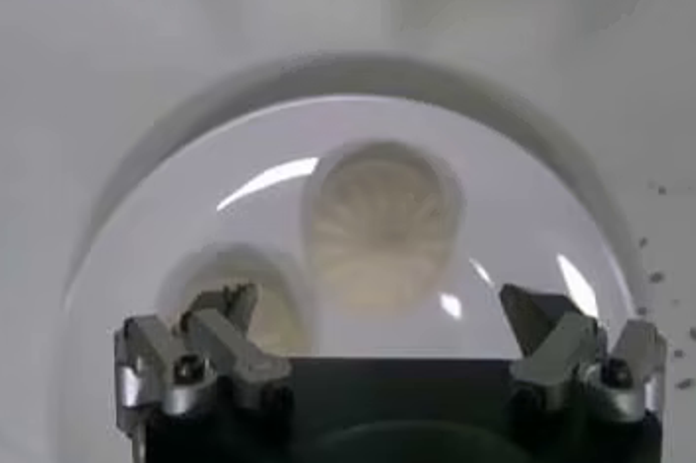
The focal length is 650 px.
**How far should the jaws open to grab the baozi?**
about 8.4cm

**Estimate depth: the baozi.**
about 35.0cm

